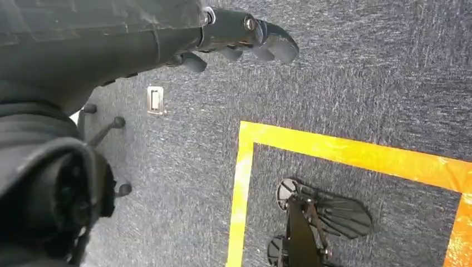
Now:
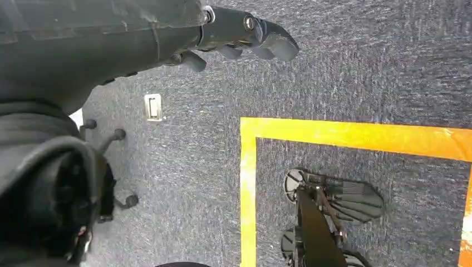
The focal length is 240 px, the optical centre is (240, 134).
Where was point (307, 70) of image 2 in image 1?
[311, 83]
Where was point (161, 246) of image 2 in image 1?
[150, 237]
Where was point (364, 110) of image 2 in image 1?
[363, 129]
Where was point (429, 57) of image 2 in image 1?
[433, 85]
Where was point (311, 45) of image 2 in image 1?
[318, 59]
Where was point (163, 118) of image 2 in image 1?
[164, 111]
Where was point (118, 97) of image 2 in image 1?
[121, 85]
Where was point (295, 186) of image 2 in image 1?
[287, 196]
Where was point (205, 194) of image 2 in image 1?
[198, 192]
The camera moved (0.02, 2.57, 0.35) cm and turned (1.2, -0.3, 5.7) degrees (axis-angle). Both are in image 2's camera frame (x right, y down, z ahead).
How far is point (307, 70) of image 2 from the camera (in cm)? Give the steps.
Match in image 1: (311, 83)
Lens distortion: small
With the camera's turn undone = (311, 83) rotated by (-1.2, 0.3, -5.7) degrees = (307, 81)
Parallax in y = 81 − 70 = 11 px
Pixels from centre = 81 − 134 = -53 px
Depth = (focal length × move down − pixels from centre × move ahead) ÷ parallax = (240 × 2.57 − (-53) × 0.35) ÷ 11 = (616.8 − (-18.55)) ÷ 11 = 635.35 ÷ 11 = 57.8 cm
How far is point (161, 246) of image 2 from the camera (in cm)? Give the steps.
Match in image 1: (150, 237)
Lens distortion: small
With the camera's turn undone = (150, 237) rotated by (-1.2, 0.3, -5.7) degrees = (162, 251)
Parallax in y = 251 − 246 = 5 px, too small to triangulate
Estimated depth ≈ 105.4 cm
